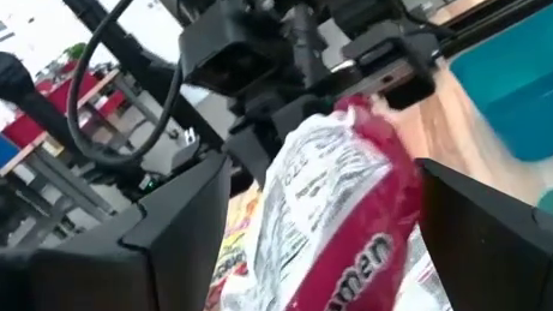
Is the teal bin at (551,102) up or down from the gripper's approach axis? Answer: down
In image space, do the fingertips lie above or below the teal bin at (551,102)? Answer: below
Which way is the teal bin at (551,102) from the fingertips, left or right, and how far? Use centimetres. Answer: right: 20.0
